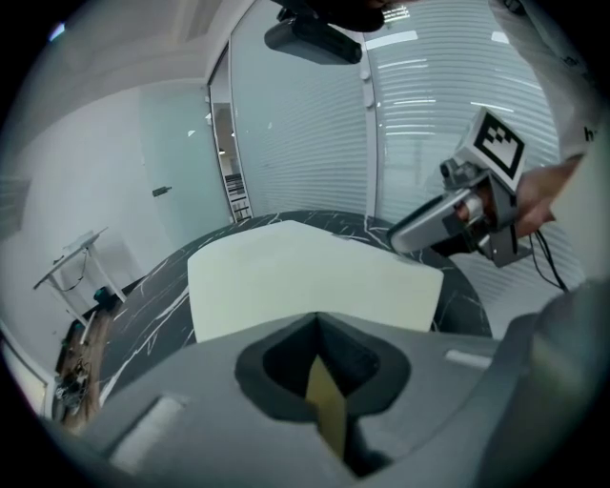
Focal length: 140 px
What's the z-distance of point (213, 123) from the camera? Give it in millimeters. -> 1311
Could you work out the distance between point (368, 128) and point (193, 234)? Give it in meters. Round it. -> 2.08
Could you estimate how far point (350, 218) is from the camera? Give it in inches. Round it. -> 19
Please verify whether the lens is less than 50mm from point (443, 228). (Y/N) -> N
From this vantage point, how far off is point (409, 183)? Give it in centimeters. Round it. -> 38
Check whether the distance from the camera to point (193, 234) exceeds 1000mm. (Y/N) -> Y
